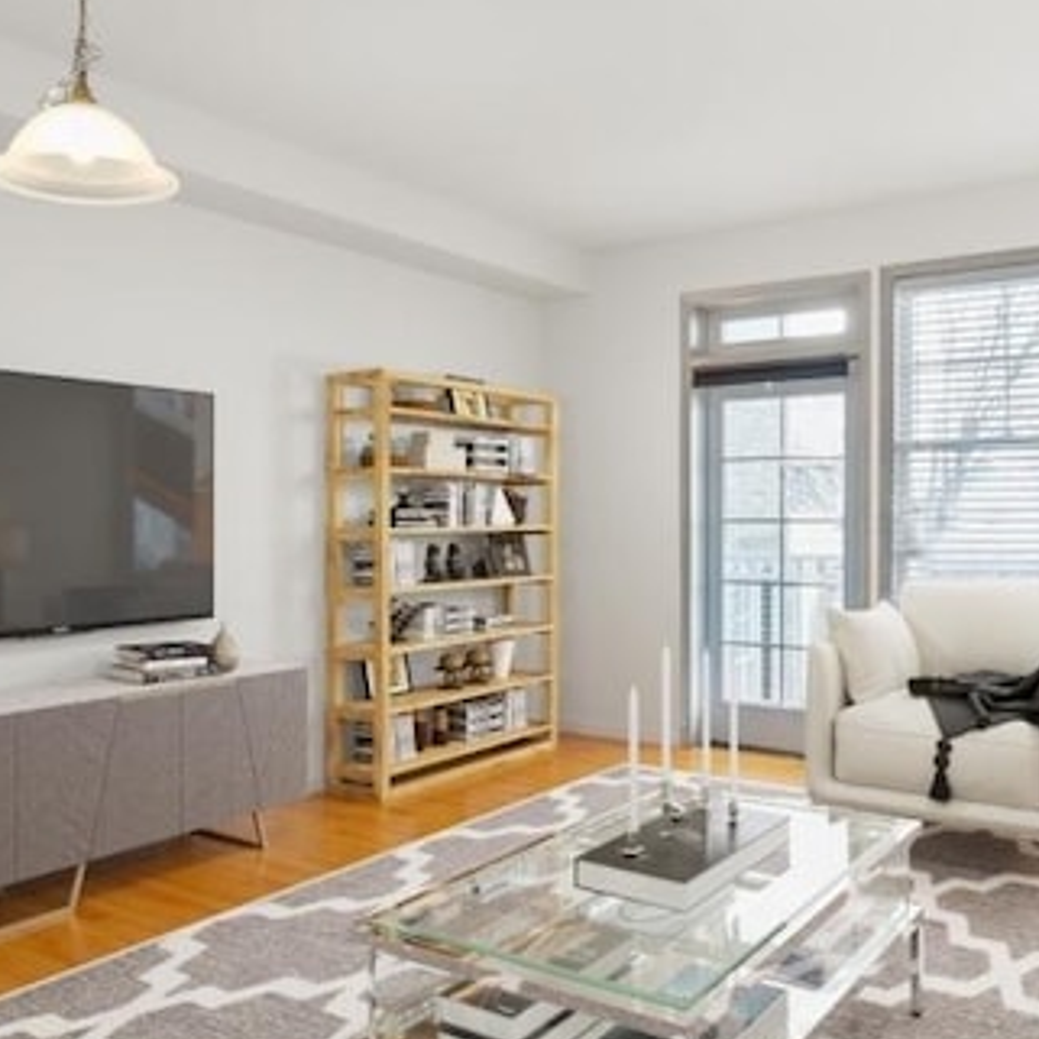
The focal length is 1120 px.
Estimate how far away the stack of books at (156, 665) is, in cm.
384.4
